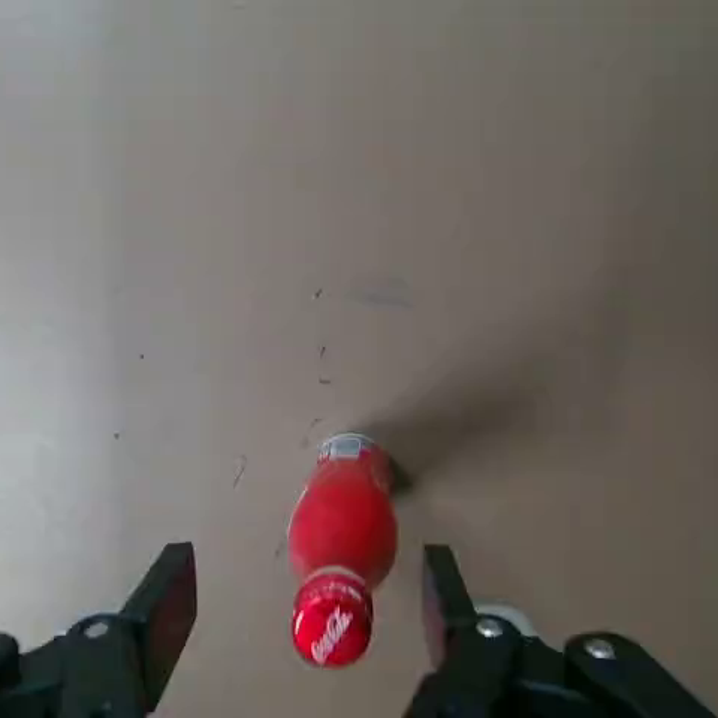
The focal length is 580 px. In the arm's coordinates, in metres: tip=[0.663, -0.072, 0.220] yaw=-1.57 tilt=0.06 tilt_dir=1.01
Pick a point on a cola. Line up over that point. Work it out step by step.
Cola: at (341, 548)
Spot straight below the gripper: (348, 419)
Offset right in the image: about 0.004 m
Offset up in the image: about -0.024 m
Image right, in the arm's axes = (cos(yaw), sin(yaw)) = (cos(-1.57), sin(-1.57)) = (0.001, -1.000)
Image up, in the arm's axes = (-sin(yaw), cos(yaw)) = (1.000, 0.001)
Move = offset right * image right + offset up * image up = 0.004 * (0.001, -1.000) + (-0.024) * (1.000, 0.001) = (-0.024, -0.004) m
Goal = tip + move = (0.663, -0.072) + (-0.024, -0.004) = (0.639, -0.076) m
Length of the move = sqrt((-0.024)^2 + (-0.004)^2) = 0.024 m
Lined up before the move (within 0.02 m)? 0.024 >= 0.02, so no
